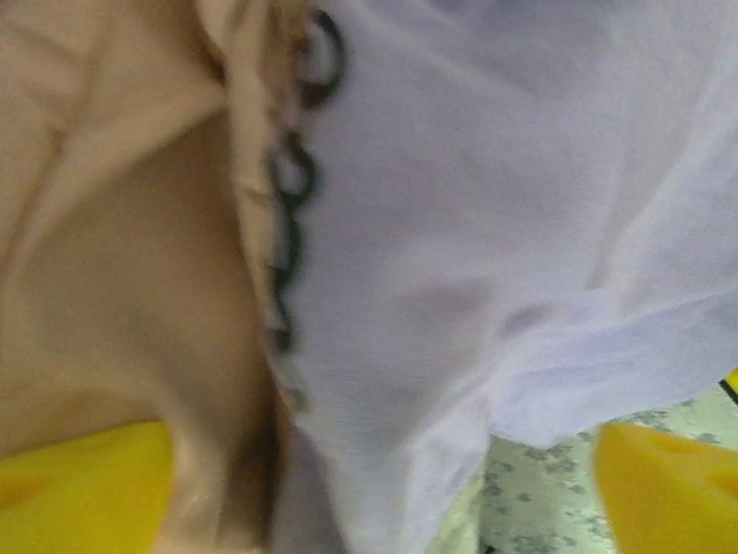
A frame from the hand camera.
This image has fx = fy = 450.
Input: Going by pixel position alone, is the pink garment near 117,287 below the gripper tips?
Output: no
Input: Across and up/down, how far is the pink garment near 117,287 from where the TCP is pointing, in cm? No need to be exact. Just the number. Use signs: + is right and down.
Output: [-5, -4]
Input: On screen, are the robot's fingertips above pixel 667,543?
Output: yes
